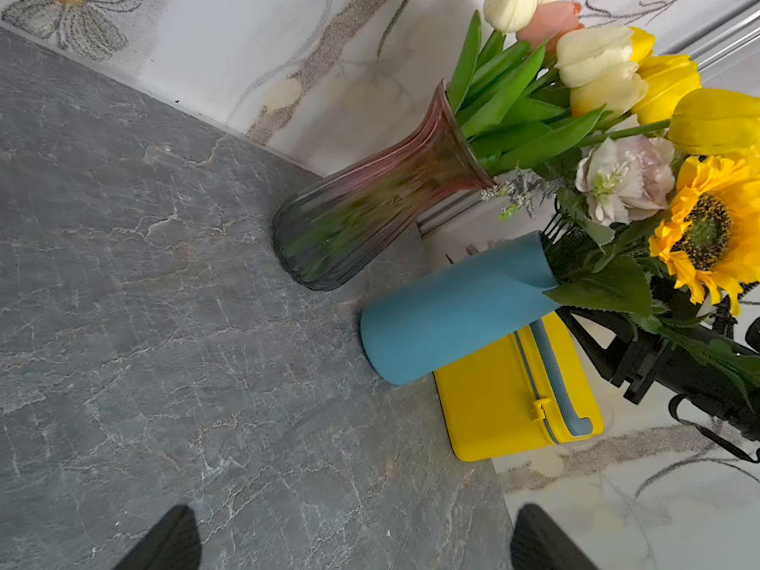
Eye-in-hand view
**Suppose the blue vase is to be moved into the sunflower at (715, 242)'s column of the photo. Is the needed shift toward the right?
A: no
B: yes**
B

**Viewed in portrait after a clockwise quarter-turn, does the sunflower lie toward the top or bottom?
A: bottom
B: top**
A

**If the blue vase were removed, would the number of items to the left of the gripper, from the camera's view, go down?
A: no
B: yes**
A

